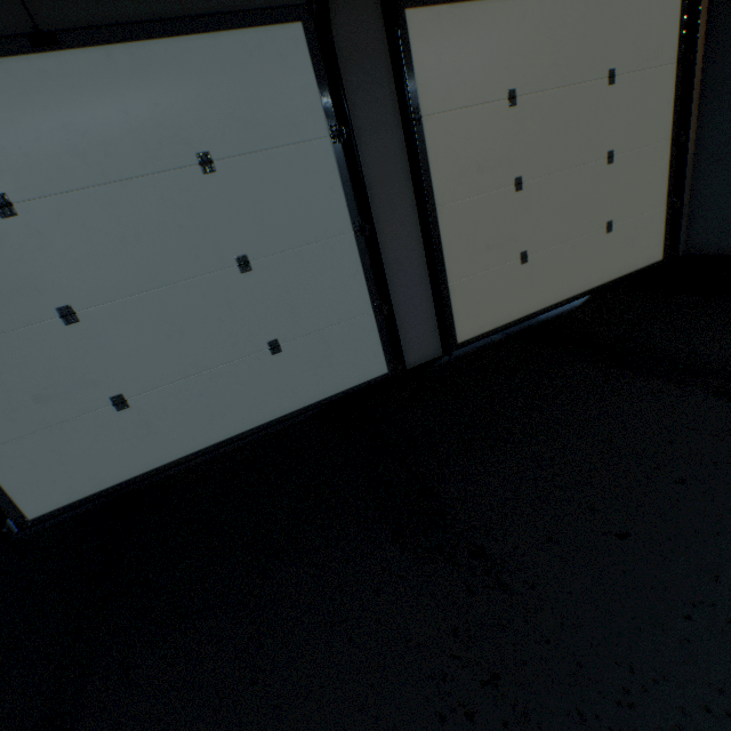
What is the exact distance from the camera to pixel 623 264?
321 cm

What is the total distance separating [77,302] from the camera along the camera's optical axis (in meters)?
1.84

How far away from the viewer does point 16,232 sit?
1.68m

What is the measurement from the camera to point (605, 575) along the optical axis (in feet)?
3.59

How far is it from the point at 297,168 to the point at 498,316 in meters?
1.79

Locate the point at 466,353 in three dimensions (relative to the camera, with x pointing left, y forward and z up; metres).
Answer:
(-0.75, 2.71, 0.09)

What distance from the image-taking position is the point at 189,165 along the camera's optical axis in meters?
1.85

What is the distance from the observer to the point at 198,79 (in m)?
1.76

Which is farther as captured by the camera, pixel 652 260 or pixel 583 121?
pixel 652 260

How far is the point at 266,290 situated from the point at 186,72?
3.53 feet

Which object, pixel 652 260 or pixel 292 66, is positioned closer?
pixel 292 66

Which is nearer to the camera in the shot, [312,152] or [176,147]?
[176,147]

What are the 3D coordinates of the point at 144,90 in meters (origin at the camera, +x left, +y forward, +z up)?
(1.03, 1.70, 1.28)

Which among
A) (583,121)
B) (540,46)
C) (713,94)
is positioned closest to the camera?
(540,46)

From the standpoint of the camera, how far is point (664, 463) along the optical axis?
140cm

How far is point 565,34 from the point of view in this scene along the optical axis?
2.40 meters

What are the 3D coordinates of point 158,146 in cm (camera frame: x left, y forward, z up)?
(101, 178, 107)

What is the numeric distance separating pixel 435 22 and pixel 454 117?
1.56 ft

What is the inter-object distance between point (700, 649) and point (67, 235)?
8.98 feet

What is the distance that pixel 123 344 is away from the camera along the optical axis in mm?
1967

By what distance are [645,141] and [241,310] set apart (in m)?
3.38

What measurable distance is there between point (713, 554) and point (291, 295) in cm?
211

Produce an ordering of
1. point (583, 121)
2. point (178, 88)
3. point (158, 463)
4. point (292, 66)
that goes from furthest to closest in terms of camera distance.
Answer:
point (583, 121) → point (158, 463) → point (292, 66) → point (178, 88)
